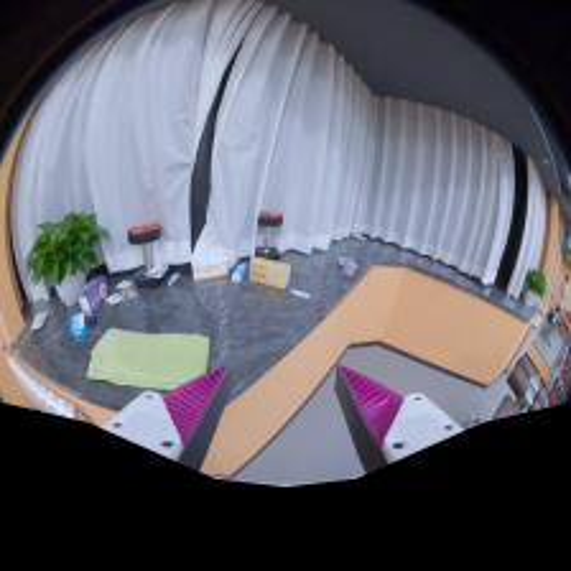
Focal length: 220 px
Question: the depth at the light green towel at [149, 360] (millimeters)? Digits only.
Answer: 510

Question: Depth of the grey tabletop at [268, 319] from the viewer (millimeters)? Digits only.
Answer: 792

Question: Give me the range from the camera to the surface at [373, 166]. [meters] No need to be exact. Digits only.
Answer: 1.82

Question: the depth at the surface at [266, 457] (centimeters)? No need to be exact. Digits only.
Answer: 99

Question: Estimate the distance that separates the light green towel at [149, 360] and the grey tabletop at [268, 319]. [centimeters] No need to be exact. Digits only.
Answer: 44

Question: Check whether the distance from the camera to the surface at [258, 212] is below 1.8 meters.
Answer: Yes

